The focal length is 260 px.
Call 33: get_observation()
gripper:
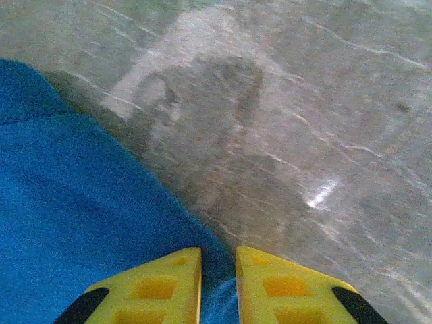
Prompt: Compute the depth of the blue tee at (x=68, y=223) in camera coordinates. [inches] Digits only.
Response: 3.5

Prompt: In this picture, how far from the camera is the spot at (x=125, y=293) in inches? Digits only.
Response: 2.4

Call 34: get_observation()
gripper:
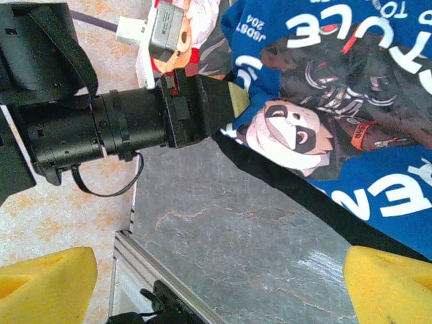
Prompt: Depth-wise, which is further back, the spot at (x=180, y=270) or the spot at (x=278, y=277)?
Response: spot at (x=180, y=270)

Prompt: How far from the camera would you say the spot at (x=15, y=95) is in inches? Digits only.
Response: 6.9

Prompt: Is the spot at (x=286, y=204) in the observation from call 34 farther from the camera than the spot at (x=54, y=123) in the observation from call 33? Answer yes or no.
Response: Yes.

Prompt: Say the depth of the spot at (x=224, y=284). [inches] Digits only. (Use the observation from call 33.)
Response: 3.7

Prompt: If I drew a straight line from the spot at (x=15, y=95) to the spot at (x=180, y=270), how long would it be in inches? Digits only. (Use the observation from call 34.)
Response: 16.3

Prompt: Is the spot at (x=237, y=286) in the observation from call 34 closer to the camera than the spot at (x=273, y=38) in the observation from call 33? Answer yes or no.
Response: No.

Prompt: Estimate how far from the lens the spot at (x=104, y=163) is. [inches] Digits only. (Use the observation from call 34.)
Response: 25.3

